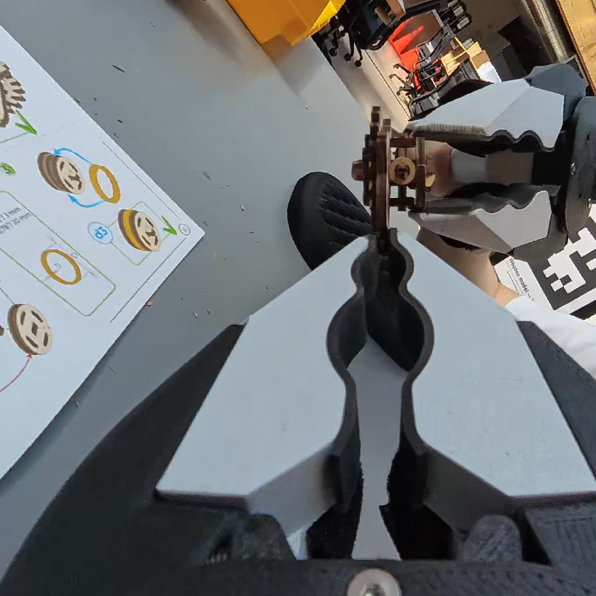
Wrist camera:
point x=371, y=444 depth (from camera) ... 282 millimeters
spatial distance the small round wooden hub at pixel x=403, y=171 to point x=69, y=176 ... 136 millimeters
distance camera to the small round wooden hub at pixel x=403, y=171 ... 147 millimeters
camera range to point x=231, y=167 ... 306 millimeters
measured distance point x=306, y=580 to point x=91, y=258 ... 166 millimeters
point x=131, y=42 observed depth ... 285 millimeters
